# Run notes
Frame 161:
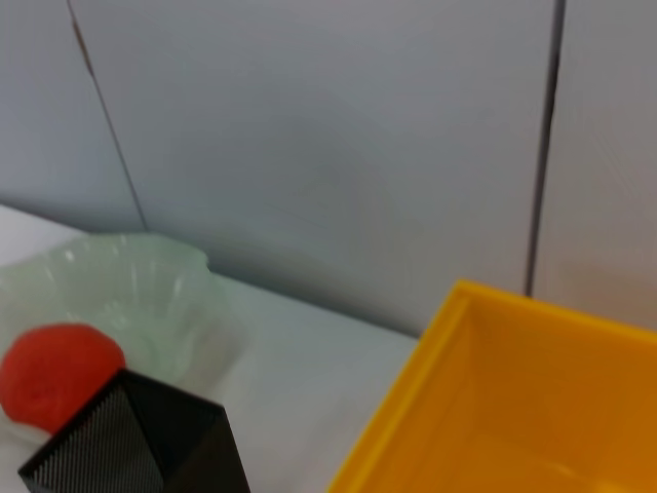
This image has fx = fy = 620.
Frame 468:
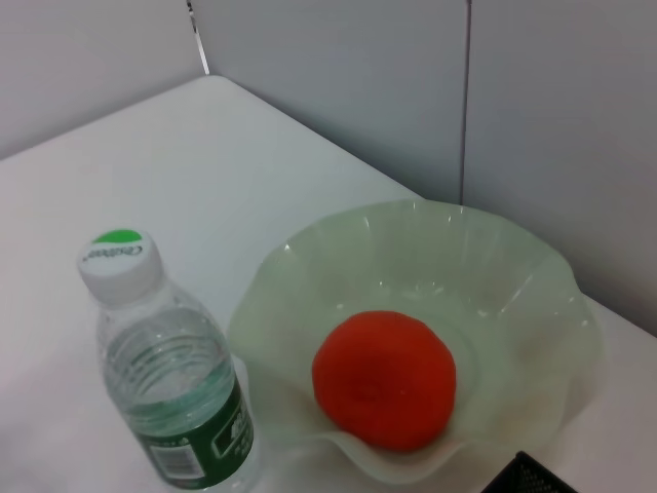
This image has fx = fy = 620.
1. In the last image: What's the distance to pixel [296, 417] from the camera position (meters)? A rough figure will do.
0.36 metres.
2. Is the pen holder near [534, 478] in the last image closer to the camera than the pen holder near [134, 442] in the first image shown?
Yes.
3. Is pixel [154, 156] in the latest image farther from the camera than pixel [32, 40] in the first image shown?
Yes.
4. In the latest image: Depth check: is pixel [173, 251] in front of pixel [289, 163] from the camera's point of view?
Yes.
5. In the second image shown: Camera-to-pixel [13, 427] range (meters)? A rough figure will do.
0.41 metres.
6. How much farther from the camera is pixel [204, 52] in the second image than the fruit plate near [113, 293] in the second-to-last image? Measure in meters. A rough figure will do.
0.22 metres.
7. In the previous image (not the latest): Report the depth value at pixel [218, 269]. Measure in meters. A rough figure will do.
0.61 metres.
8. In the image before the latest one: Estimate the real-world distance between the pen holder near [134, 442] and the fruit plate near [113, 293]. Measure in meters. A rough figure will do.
0.21 metres.
